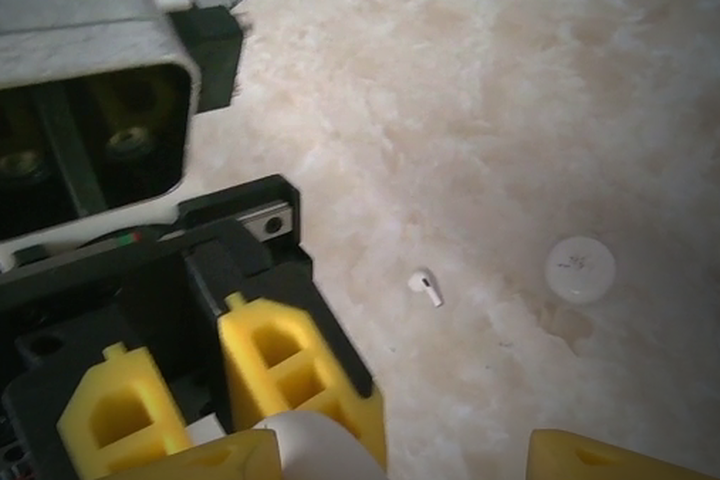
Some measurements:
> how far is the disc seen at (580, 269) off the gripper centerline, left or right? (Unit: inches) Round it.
Right 5 inches
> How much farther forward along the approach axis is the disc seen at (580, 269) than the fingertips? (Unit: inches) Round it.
11 inches
